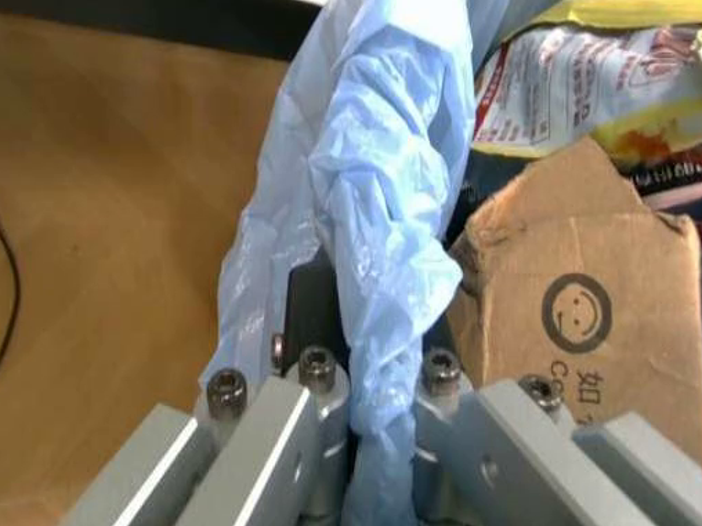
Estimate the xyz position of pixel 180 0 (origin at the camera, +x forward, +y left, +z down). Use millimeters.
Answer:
(180, 72, -82)

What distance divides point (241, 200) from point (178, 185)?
152 mm

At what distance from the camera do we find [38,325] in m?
0.780

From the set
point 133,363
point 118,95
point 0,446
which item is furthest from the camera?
point 118,95

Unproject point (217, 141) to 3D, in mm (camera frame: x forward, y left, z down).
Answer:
(1137, 348, -237)

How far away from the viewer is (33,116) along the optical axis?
90.9 centimetres

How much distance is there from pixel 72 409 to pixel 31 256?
0.243m

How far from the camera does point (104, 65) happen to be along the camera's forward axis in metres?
1.041

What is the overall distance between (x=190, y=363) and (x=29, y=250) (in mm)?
348

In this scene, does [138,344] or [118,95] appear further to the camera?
[118,95]

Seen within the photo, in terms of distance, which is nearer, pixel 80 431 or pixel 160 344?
pixel 80 431

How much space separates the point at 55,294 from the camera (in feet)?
2.669

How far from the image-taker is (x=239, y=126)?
1.192 m

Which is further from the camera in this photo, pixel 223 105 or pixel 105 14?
pixel 223 105

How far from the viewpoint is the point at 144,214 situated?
96.2cm

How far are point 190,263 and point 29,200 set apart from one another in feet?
1.076

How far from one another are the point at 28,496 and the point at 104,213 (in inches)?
16.95

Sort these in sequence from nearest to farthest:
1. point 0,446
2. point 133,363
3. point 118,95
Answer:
point 0,446, point 133,363, point 118,95

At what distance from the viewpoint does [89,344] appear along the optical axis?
0.814 meters

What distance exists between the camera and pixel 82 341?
811 millimetres

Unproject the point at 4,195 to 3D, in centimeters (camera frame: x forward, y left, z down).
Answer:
(82.6, 68.4, -10.0)

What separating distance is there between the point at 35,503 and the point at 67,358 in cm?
18.9

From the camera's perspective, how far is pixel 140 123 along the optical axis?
103.7 centimetres
